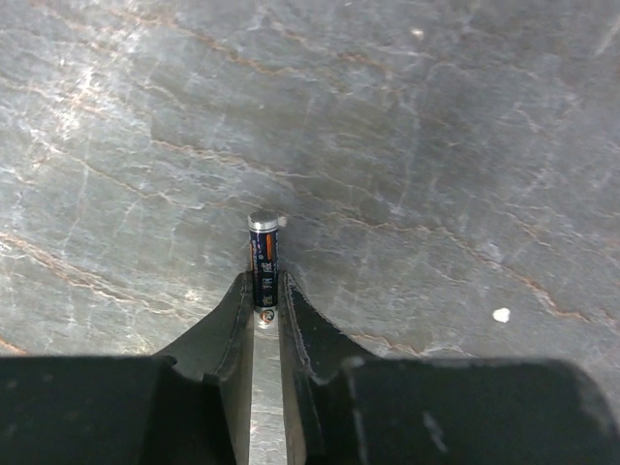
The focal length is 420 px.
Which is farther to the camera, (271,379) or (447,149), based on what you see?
(271,379)

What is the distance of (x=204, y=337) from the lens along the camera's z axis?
0.282 ft

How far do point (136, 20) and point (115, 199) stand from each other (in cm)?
5.7

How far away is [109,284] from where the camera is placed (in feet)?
0.487

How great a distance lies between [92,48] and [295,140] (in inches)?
2.69

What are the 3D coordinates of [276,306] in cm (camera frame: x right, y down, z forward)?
(-1.3, 2.8, 15.6)

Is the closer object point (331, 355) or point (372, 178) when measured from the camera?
point (331, 355)

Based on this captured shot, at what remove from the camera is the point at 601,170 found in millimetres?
157

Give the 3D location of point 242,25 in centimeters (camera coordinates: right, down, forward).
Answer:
(-2.0, -6.2, 12.4)

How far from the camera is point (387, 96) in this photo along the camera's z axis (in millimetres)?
137

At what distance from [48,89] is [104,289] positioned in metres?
0.071

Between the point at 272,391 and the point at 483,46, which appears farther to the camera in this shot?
the point at 272,391

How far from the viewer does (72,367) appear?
0.032 m

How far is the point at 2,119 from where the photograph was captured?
4.85 inches

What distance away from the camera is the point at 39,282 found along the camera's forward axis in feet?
0.475

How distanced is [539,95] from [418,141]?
4.1 cm

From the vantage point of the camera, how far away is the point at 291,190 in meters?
0.144

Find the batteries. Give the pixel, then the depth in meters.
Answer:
(263, 247), 0.145 meters
